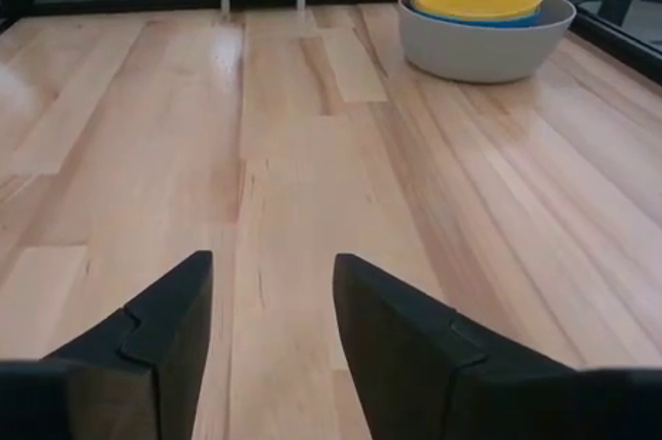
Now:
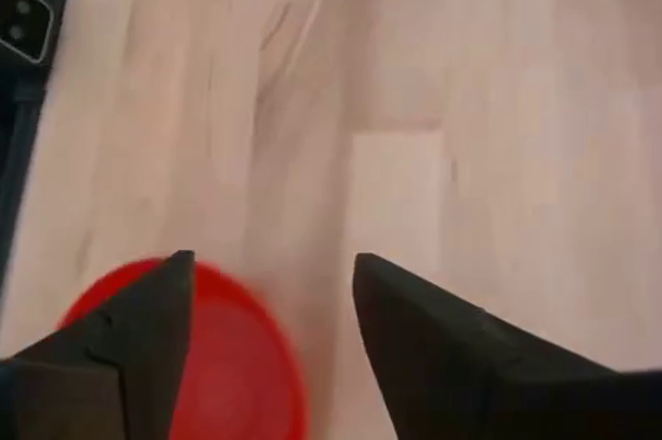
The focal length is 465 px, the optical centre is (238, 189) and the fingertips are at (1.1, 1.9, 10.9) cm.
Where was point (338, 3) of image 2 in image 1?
[48, 177]
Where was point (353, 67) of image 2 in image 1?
[43, 211]
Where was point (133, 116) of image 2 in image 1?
out of view
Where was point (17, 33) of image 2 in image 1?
out of view
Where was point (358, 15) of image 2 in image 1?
[59, 184]
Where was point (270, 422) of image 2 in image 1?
out of view
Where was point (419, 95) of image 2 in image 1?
[80, 226]
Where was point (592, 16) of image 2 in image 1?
[194, 189]
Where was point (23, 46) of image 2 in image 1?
out of view
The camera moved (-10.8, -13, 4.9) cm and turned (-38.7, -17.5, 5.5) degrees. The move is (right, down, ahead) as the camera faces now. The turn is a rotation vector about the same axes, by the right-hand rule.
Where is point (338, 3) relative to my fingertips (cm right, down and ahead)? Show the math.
Match in image 1: (48, 177)
Lens distortion: small
Corrected for the turn = (48, 177) rotated by (38.7, 17.5, -5.5) degrees = (158, -169)
Parallax in x = 158 - 338 = -180 px
Pixels from centre = 158 - 238 = -80 px
Depth = (focal length * move right - pixels from centre * move ahead) / parallax = (465 * (-10.8) - (-80) * 4.9) / (-180) = (-5022 - (-392)) / (-180) = -4630 / (-180) = 25.7 cm
Right of the camera = (x - centre x) * depth / focal length = (338 - 238) * 25.7 / 465 = 5.5 cm
Down from the camera = (y - centre y) * depth / focal length = (3 - 189) * 25.7 / 465 = -10.3 cm
Offset = (right, down, depth) - fingertips = (5.5, -10.3, 25.7) - (1.1, 1.9, 10.9) = (4.4, -12.2, 14.8) cm
Between the fingers? no
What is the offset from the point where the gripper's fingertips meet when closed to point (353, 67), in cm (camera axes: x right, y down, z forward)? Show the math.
Match in image 1: (43, 211)
Lens distortion: small
Corrected for the turn = (43, 211) rotated by (38.7, 17.5, -5.5) degrees = (164, -120)
Parallax in x = 164 - 353 = -189 px
Pixels from centre = 164 - 238 = -74 px
Depth = (focal length * move right - pixels from centre * move ahead) / parallax = (465 * (-10.8) - (-74) * 4.9) / (-189) = (-5022 - (-362.6)) / (-189) = -4659.4 / (-189) = 24.7 cm
Right of the camera = (x - centre x) * depth / focal length = (353 - 238) * 24.7 / 465 = 6.1 cm
Down from the camera = (y - centre y) * depth / focal length = (67 - 189) * 24.7 / 465 = -6.5 cm
Offset = (right, down, depth) - fingertips = (6.1, -6.5, 24.7) - (1.1, 1.9, 10.9) = (5.0, -8.4, 13.8) cm
Between the fingers? no
